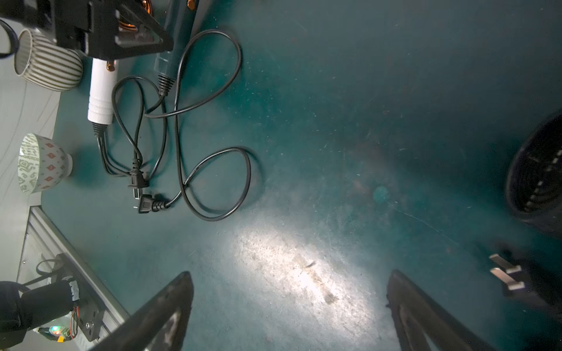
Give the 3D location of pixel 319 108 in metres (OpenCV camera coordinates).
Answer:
(0.036, -0.065, 0.218)

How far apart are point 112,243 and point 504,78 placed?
58.7 centimetres

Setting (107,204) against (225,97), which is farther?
(107,204)

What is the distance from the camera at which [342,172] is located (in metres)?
0.204

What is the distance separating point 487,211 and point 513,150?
0.155 feet

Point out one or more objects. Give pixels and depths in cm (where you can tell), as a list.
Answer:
- white hair dryer [101,91]: 36.4 cm
- black appliance [534,179]
- cord [250,176]

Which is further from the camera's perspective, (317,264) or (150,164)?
(150,164)

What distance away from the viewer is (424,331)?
0.236ft

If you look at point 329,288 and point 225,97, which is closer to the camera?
point 329,288

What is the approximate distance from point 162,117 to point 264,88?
7.90 inches

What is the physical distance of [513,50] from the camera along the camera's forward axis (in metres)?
0.154

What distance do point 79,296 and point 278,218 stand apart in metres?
0.472

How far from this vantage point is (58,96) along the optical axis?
51.5cm

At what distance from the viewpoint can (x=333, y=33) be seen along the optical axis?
0.215m

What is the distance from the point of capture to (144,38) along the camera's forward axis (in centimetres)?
20.9

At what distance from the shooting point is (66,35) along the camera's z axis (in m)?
0.172

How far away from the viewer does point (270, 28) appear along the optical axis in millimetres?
249

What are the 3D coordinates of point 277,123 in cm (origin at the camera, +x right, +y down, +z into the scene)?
(-1.1, -5.4, 23.8)
